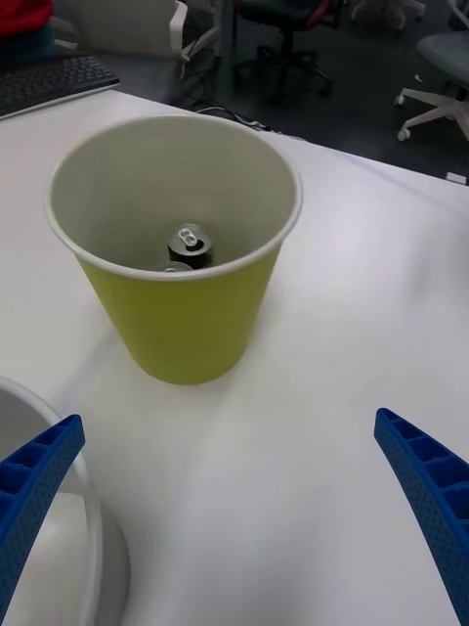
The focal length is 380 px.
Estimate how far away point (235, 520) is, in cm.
37.9
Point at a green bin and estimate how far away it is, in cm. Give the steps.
Pixel: (186, 313)
Edge pixels: (96, 293), (293, 170)
Apparent size = sqrt((293 - 96)**2 + (293 - 170)**2) = 232 px
Actual size ~ 19.7 cm
Distance from the camera = focal length * actual size / apparent size = 380 * 19.7 / 232 = 32.3 cm
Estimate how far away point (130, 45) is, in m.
1.661
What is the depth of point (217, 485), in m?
0.397
